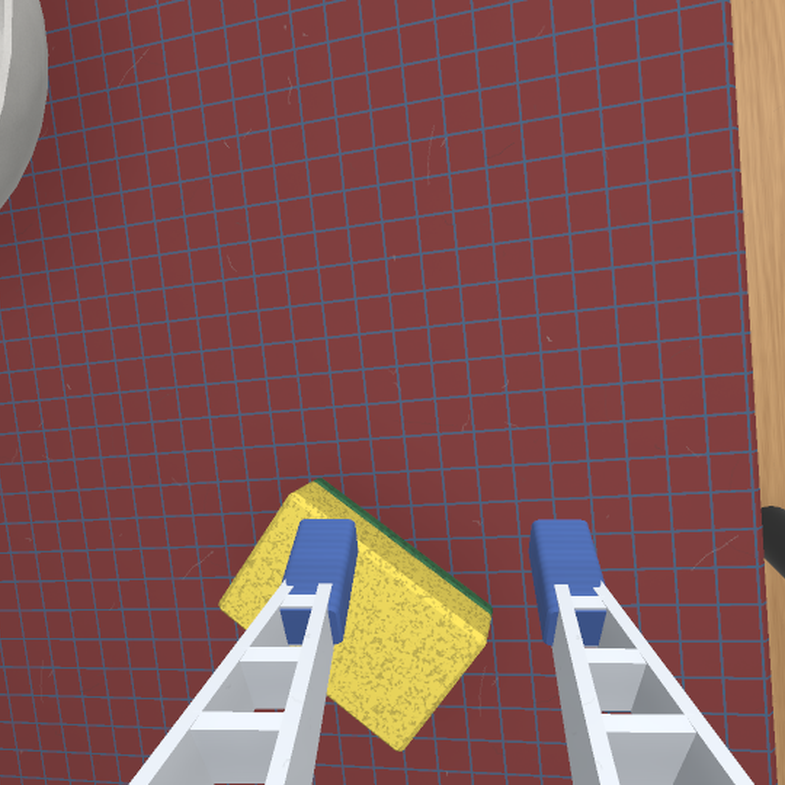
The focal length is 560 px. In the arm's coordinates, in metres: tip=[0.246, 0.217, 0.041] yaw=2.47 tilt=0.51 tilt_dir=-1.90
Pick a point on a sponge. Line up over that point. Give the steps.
Sponge: pixel (388, 617)
Where the gripper would land: (497, 439)
Error right in the picture ≈ -0.036 m
Error up in the picture ≈ -0.062 m
Picture right, in the arm's axes = (cos(yaw), sin(yaw)) = (cos(2.47), sin(2.47)) = (-0.783, 0.622)
Picture up, in the arm's axes = (-sin(yaw), cos(yaw)) = (-0.622, -0.783)
Move = error right × picture right + error up × picture up = -0.036 × (-0.783, 0.622) + (-0.062) × (-0.622, -0.783) = (0.067, 0.026) m
Target = tip + move = (0.246, 0.217) + (0.067, 0.026) = (0.313, 0.243) m
Length of the move = √(0.067² + 0.026²) = 0.072 m
Lined up already (within 0.02 m)? 0.072 ≥ 0.02, so no
